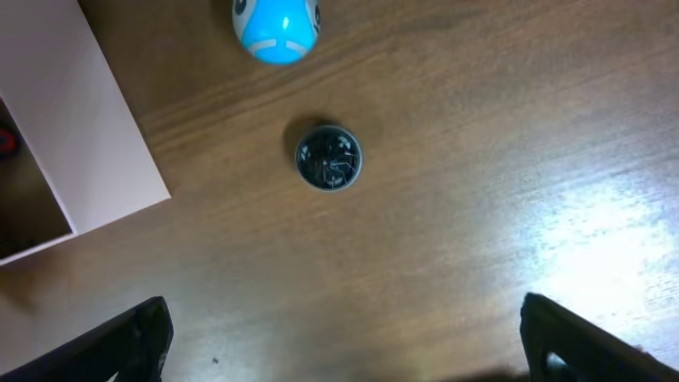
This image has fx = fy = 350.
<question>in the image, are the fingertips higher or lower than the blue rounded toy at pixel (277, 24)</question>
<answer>lower</answer>
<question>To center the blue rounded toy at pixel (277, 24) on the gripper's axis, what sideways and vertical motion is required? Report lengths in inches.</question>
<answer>left 1.5 inches and up 3.0 inches</answer>
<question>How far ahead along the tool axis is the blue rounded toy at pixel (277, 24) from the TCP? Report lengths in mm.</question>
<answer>171 millimetres</answer>
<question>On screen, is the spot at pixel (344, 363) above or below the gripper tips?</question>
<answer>below</answer>
